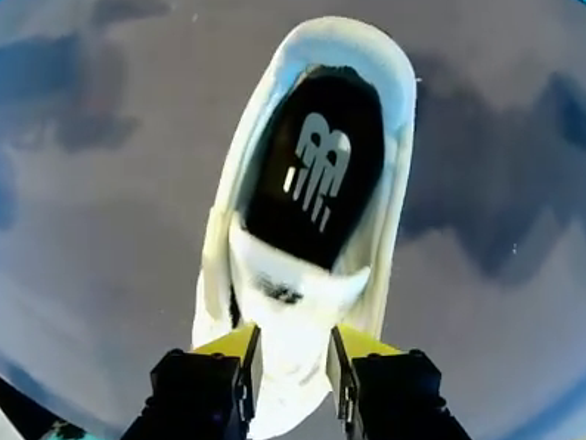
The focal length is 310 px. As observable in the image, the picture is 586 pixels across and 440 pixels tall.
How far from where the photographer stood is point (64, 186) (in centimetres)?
22.2

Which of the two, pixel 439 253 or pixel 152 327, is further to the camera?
pixel 152 327

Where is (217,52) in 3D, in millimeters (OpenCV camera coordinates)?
(-51, -113, 185)

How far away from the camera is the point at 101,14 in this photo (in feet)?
0.58

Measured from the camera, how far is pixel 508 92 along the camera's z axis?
6.81 inches

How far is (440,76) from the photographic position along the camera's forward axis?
177mm

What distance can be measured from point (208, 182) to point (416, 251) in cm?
15.6

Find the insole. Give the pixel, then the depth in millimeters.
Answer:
(313,180), 159 millimeters

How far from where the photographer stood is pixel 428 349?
23.5 centimetres

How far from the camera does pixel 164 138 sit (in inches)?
8.03

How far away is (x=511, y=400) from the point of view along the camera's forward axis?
0.25m

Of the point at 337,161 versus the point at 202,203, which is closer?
the point at 337,161

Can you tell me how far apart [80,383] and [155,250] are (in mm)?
270

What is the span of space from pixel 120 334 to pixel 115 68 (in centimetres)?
24.3

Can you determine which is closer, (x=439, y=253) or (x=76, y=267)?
(x=439, y=253)

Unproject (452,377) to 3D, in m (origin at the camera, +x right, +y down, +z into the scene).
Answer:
(0.152, 0.153, 0.243)

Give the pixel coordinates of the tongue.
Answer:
[291,321]

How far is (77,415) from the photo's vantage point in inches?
13.08

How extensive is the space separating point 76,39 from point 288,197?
0.768 ft
